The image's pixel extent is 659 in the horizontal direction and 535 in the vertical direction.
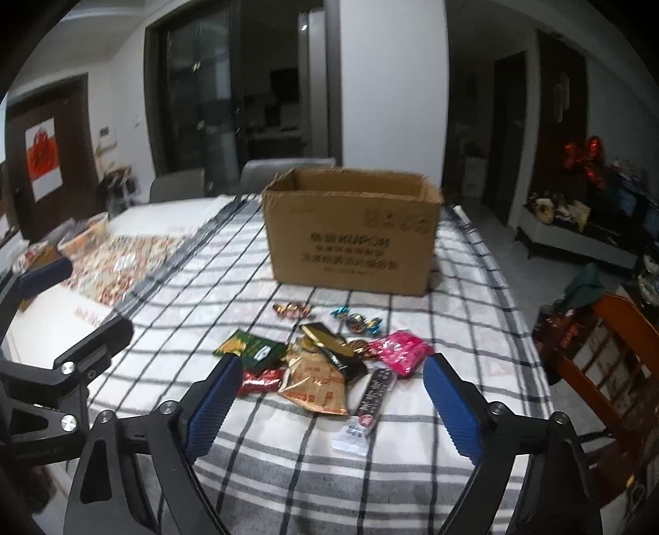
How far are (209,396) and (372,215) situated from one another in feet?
0.891

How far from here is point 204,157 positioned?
63.50 inches

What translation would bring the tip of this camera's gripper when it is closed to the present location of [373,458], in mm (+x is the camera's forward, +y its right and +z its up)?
(63, 36, -125)

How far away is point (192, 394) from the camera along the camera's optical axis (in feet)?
0.247

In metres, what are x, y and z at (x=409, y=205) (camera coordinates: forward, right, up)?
(0.283, 0.091, 0.092)

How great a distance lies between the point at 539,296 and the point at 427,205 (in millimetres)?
1845

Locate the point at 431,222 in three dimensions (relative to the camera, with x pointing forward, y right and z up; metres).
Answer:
(0.291, 0.121, 0.075)

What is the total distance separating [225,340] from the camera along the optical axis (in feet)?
1.019

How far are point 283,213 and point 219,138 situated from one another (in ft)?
5.641

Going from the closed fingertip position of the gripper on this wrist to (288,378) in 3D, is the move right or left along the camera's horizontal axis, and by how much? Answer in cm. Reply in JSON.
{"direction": "left", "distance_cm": 4.9}

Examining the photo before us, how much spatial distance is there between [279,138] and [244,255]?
3.340 meters

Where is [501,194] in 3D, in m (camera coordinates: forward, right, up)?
(2.459, 2.038, 1.088)

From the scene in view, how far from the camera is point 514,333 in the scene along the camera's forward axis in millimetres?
296

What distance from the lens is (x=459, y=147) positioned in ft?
9.497

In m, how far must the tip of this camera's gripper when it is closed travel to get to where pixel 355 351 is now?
0.156

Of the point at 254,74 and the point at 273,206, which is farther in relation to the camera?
the point at 254,74

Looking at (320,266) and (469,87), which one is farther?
(469,87)

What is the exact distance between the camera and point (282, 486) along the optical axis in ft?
0.556

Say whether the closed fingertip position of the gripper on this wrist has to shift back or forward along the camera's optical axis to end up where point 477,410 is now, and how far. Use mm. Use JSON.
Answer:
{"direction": "back", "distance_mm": 62}

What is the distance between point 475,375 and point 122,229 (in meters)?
1.123

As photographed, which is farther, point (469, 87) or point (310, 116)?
point (469, 87)

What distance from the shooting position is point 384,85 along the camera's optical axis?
106.5 centimetres

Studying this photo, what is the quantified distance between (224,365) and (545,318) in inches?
22.56

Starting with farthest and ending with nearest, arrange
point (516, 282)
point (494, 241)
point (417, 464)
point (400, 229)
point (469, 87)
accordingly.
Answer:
point (469, 87) > point (494, 241) > point (516, 282) > point (400, 229) > point (417, 464)

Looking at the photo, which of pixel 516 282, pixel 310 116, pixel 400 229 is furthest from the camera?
pixel 516 282

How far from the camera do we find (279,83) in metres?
2.782

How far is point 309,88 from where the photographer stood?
1335mm
